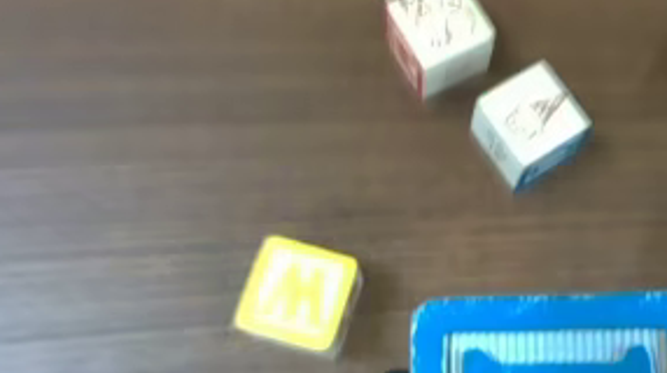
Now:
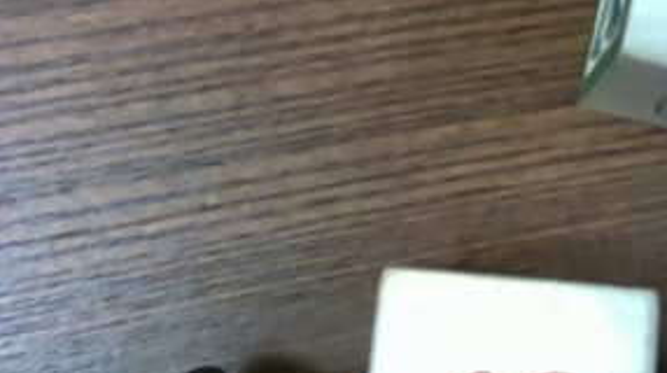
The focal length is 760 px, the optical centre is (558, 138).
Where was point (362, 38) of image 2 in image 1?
[620, 256]
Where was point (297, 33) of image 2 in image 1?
[596, 252]
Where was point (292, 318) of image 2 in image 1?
hidden
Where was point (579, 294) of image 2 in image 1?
out of view
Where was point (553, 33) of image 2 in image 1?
out of view
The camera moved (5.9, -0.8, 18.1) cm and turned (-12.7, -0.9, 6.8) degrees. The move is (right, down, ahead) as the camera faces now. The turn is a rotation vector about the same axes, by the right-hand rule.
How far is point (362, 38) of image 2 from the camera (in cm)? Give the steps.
Same point in image 1: (620, 256)
Lens distortion: small
Without the rotation = (620, 256) rotated by (12.7, 0.9, -6.8) degrees = (635, 78)
Parallax in x = 635 - 362 = 273 px
Pixels from centre = 635 - 558 = 77 px
Depth = (focal length × move right - pixels from centre × move ahead) / parallax = (760 × 5.9 - 77 × 18.1) / 273 = (4484 - 1393.7) / 273 = 3090.3 / 273 = 11.3 cm
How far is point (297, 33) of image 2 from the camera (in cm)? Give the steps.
Same point in image 1: (596, 252)
Lens distortion: small
Without the rotation = (596, 252) rotated by (12.7, 0.9, -6.8) degrees = (611, 77)
Parallax in x = 611 - 297 = 314 px
Pixels from centre = 611 - 558 = 53 px
Depth = (focal length × move right - pixels from centre × move ahead) / parallax = (760 × 5.9 - 53 × 18.1) / 314 = (4484 - 959.3) / 314 = 3524.7 / 314 = 11.2 cm
